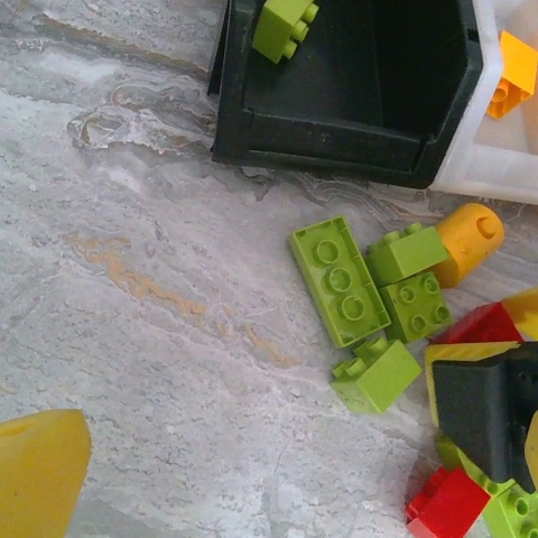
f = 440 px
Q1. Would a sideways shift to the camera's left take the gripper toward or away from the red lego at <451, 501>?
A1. away from

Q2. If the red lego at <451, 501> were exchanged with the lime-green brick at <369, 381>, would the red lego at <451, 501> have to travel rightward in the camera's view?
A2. no

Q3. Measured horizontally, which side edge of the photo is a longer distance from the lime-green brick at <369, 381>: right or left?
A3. left

